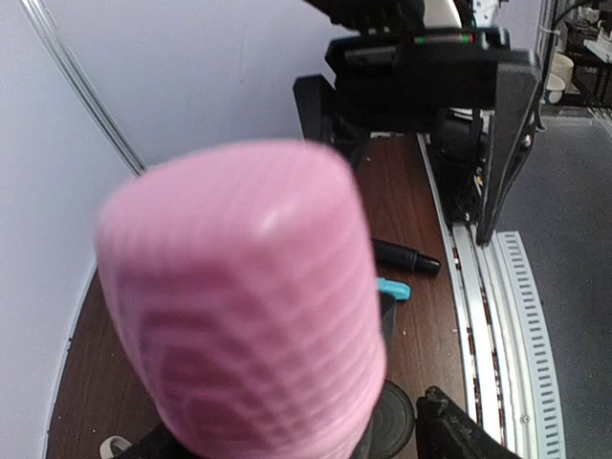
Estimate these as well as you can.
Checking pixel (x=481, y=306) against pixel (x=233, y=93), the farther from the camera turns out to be pixel (x=233, y=93).
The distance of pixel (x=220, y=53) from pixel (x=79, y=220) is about 48 centimeters.
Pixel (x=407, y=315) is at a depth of 42 centimeters.
